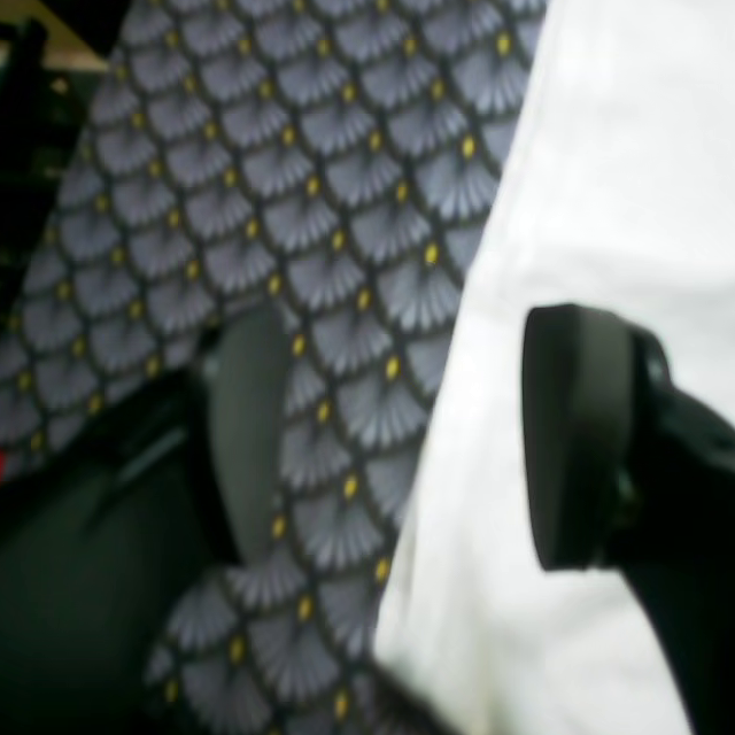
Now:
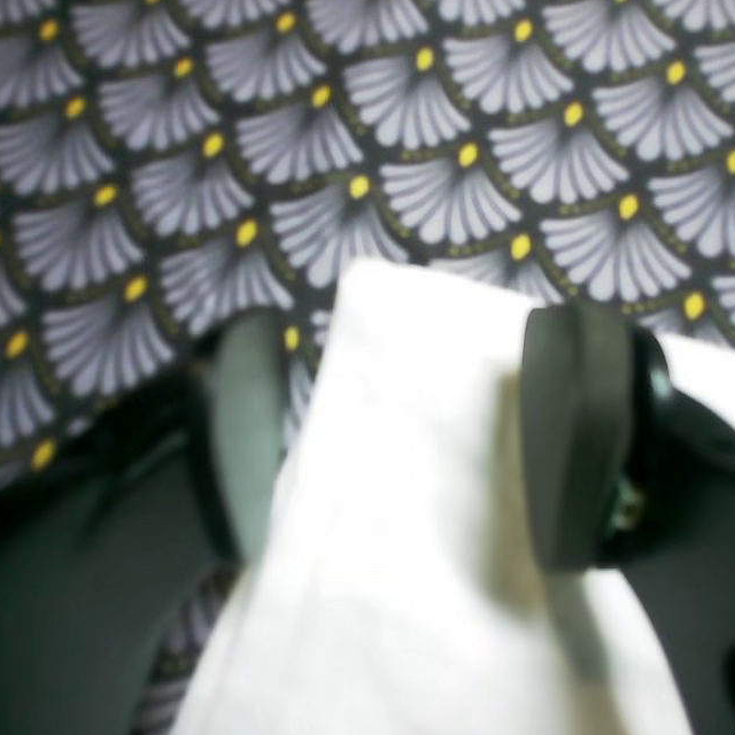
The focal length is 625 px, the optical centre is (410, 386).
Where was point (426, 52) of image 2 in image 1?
out of view
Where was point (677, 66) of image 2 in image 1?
out of view
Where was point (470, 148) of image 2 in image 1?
out of view
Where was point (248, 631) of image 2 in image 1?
[566, 2]
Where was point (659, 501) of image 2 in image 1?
on the gripper
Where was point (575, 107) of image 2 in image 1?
out of view
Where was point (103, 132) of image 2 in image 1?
out of view
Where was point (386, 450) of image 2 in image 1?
out of view
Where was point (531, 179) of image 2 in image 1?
out of view
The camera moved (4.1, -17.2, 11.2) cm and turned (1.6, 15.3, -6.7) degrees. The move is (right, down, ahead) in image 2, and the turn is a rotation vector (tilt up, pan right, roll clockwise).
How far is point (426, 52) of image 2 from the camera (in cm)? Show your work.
In image 1: out of view, so can't triangulate
Depth: about 15.8 cm
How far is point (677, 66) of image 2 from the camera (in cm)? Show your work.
In image 1: out of view, so can't triangulate
Depth: about 15.3 cm
